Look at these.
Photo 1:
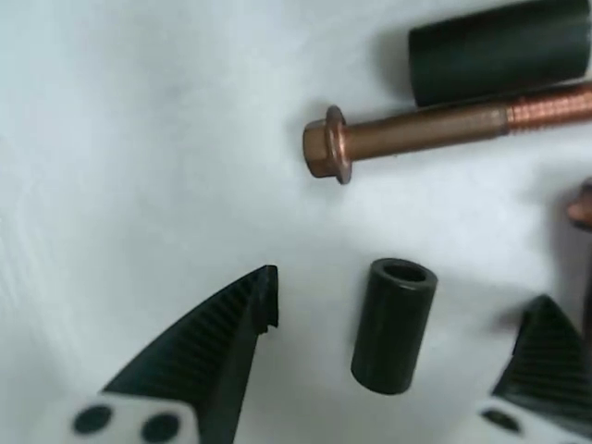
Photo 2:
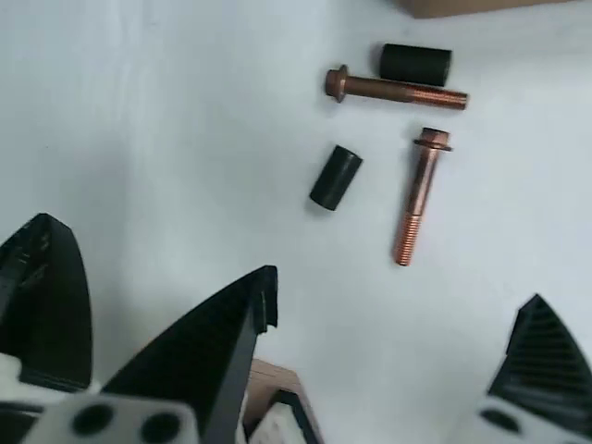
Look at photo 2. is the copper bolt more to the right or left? Right.
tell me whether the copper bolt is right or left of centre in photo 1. Right.
